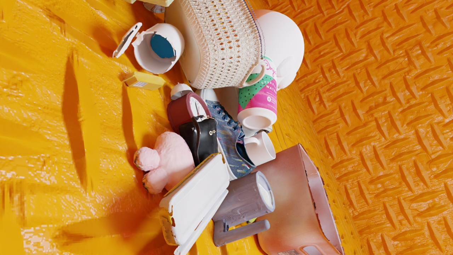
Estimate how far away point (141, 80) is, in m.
0.550
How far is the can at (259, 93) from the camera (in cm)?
76.0
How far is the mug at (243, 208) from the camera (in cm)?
59.7
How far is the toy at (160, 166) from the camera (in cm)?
49.2
